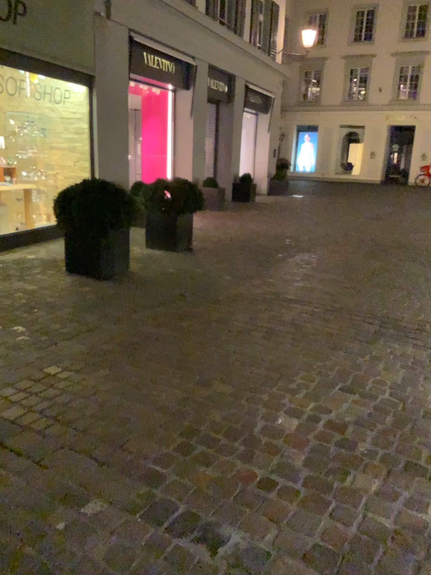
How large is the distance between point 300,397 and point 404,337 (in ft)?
4.47

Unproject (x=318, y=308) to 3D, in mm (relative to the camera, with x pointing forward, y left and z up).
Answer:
(4285, -931, -237)

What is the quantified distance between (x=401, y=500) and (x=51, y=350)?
2.35m

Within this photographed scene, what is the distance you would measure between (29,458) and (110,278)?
293 centimetres

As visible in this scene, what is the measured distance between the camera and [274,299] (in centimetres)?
451

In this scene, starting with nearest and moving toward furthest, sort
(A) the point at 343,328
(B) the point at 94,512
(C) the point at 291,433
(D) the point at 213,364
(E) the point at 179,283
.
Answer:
(B) the point at 94,512 < (C) the point at 291,433 < (D) the point at 213,364 < (A) the point at 343,328 < (E) the point at 179,283

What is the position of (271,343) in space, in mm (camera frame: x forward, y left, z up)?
(3492, -415, -455)

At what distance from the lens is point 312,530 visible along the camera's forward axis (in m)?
1.80

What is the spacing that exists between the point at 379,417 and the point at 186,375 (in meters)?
1.14

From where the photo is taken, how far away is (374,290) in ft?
15.9

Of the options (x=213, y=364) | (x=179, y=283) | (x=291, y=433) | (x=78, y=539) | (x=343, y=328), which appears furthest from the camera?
(x=179, y=283)

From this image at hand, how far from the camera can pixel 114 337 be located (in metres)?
3.56

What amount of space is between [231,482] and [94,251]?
3.34 meters

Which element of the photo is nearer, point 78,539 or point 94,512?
point 78,539

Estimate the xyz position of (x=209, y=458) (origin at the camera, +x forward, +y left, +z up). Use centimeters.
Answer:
(218, 3, -80)

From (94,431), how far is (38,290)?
251 cm

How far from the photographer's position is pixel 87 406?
2.59 metres

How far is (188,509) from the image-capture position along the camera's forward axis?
187 cm

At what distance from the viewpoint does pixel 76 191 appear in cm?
494

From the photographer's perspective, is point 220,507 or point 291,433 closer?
point 220,507

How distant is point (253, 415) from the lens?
2535 millimetres

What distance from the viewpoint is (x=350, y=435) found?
2389 mm
